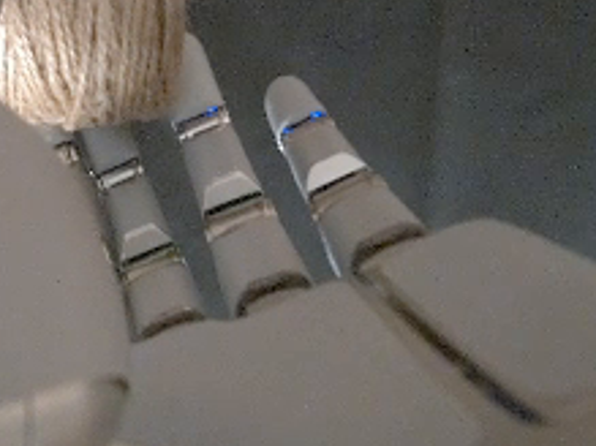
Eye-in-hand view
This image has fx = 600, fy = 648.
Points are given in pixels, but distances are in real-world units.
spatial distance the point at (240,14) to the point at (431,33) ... 4.5 inches
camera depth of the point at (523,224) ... 14.3 inches
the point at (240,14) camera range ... 15.9 inches
